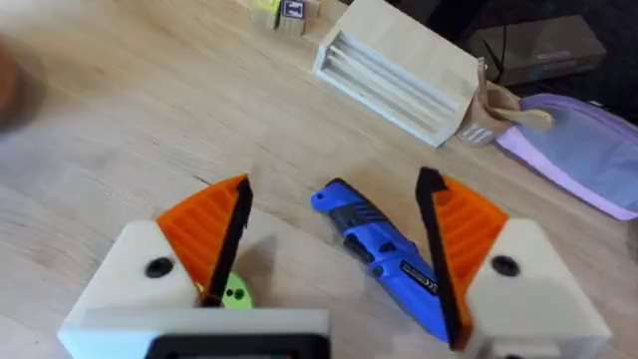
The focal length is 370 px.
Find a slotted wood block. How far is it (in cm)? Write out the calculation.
Pixel: (399, 69)
Opposite edges: (333, 28), (467, 110)
Apparent size = √((467 − 333)² + (110 − 28)²) = 157 px
True size ≈ 18.4 cm
Depth = focal length × true size / apparent size = 370 × 18.4 / 157 = 43.4 cm
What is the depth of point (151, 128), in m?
0.392
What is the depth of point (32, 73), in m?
0.388
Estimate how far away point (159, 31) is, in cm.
43.9
